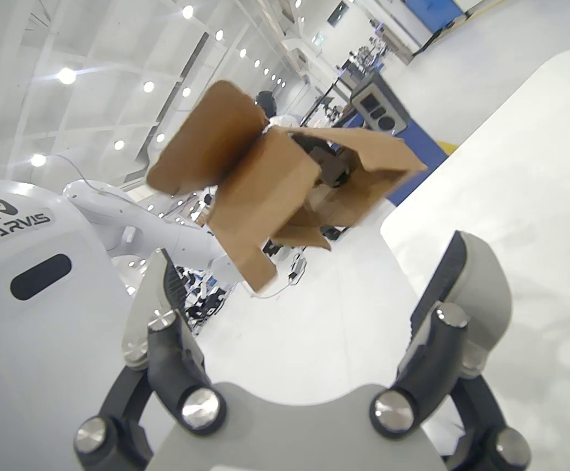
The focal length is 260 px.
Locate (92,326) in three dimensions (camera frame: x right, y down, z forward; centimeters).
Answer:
(-21.7, 10.3, 29.1)

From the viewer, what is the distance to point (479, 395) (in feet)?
0.231

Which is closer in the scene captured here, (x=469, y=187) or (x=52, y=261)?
(x=52, y=261)

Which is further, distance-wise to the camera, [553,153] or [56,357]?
[553,153]

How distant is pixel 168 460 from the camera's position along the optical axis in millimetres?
49

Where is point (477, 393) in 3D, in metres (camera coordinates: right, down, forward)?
(0.056, 0.045, 0.071)

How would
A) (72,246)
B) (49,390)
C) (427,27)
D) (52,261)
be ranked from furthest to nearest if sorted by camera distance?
(427,27) > (72,246) > (52,261) > (49,390)

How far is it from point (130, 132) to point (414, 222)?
6009 mm

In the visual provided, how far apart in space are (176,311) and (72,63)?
5.020 metres

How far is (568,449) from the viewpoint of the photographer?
19.0 centimetres

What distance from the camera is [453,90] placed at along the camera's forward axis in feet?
9.155

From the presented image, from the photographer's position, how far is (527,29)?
220.8 centimetres

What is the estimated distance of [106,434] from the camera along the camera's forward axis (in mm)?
65

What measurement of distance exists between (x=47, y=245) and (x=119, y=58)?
5222mm

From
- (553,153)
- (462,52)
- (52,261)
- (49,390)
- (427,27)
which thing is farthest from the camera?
(427,27)

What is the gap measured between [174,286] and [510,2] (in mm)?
5189

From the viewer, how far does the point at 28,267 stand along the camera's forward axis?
242 millimetres

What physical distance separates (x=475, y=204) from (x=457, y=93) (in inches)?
118.16

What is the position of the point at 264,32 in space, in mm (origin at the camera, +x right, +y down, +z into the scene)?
(-442, -4789, 5951)

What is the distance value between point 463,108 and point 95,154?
578.3 cm

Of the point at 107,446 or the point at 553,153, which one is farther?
the point at 553,153

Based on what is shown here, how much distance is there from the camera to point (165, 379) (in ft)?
0.225

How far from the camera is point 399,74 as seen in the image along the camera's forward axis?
5.183 m
